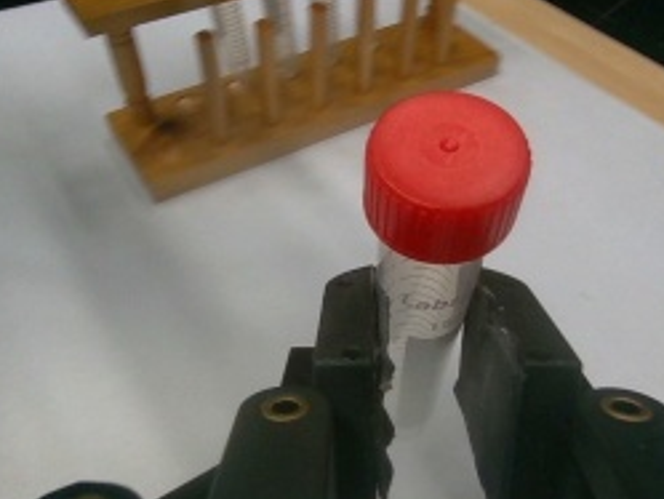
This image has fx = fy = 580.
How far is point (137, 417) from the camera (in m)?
0.226
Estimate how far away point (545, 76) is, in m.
0.392
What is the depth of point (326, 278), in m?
0.275
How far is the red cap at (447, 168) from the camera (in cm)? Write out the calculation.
Actual size ≈ 2.0 cm
Edge pixels: (437, 261), (456, 92)
Size in the image = sqrt((456 - 437)^2 + (261 - 92)^2) = 170 px
Depth = focal length * actual size / size in the image = 580 * 2.0 / 170 = 6.8 cm
